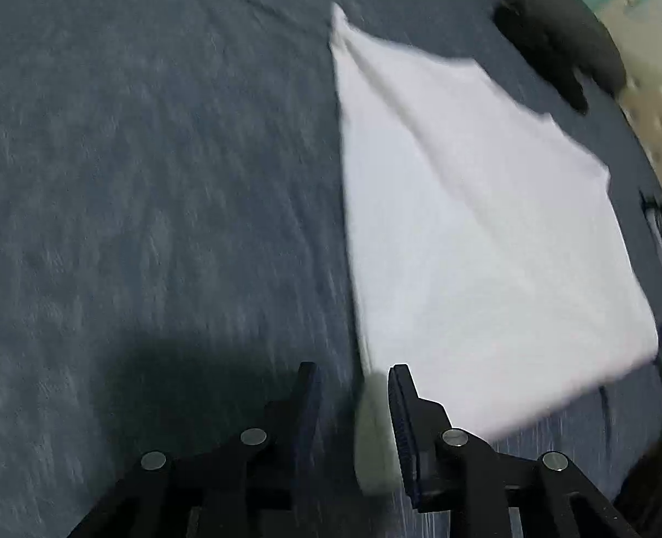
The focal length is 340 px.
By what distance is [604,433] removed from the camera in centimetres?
22.5

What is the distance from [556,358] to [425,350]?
132 millimetres

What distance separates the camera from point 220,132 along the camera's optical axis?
16.4 centimetres

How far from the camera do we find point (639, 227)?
0.494 meters

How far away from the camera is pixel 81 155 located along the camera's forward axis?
4.99 inches

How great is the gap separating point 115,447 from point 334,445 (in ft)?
0.311

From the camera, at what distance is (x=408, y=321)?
169 millimetres

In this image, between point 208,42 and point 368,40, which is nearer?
point 208,42

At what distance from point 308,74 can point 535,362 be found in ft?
0.837

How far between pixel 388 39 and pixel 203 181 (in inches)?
9.62

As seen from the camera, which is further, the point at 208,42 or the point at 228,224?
the point at 208,42

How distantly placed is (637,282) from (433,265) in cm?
43.9

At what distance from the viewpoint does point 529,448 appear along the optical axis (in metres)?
0.179

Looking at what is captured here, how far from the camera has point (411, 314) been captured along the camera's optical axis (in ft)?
0.559

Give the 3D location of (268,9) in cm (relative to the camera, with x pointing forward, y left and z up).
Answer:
(21.5, 5.6, 21.6)

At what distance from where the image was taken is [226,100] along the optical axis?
0.172 meters

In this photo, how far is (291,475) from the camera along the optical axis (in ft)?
0.216

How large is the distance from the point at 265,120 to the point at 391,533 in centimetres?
23.2

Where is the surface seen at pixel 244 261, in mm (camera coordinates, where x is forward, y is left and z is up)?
(149, 39, 4)

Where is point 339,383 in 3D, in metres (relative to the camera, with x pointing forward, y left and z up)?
(0.147, -0.004, -0.052)

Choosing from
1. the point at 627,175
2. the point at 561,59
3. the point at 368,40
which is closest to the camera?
the point at 368,40

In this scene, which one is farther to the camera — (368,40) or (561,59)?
(561,59)

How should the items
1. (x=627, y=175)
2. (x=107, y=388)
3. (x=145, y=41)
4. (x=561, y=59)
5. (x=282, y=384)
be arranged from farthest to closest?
(x=627, y=175)
(x=561, y=59)
(x=145, y=41)
(x=282, y=384)
(x=107, y=388)
